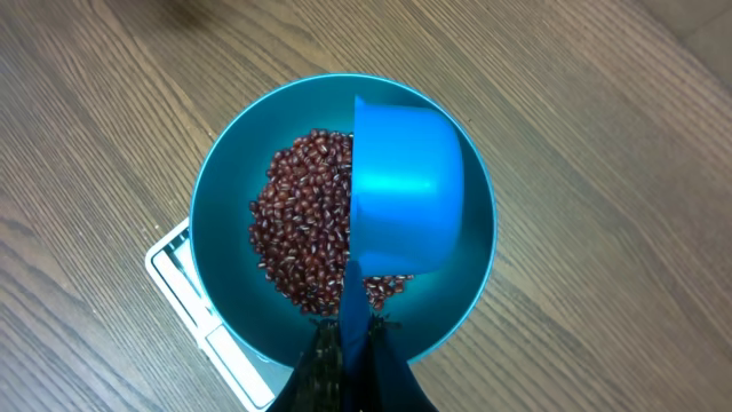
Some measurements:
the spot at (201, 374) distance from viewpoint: 28.6 cm.
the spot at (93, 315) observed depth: 29.1 cm.
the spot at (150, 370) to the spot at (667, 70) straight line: 50.4 cm.
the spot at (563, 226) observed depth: 30.6 cm.
